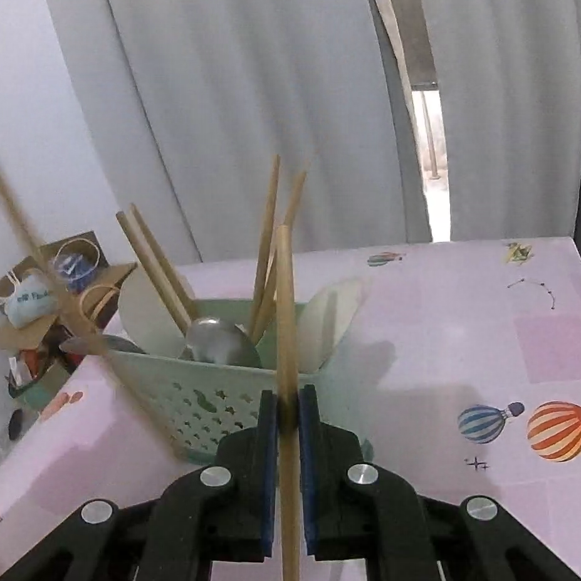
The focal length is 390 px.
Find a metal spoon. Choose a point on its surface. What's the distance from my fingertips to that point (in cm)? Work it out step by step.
Where the fingertips would meet: pixel (289, 413), depth ≈ 12.9 cm
Metal spoon: pixel (217, 341), depth ≈ 24.1 cm
Forward = object depth − fingertip depth = 24.1 − 12.9 = 11.2 cm
Right of the fingertips ≈ -4.4 cm
Down from the fingertips ≈ -1.4 cm
Straight-line distance = √(forward² + right² + down²) = √(11.2² + (-4.4)² + (-1.4)²) = 12.1 cm
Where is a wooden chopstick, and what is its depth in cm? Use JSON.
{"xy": [287, 370], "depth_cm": 12.5}
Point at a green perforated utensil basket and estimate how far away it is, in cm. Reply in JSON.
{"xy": [203, 401], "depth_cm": 25.4}
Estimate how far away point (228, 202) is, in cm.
133.5
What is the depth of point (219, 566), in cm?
24.4
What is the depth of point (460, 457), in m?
0.268
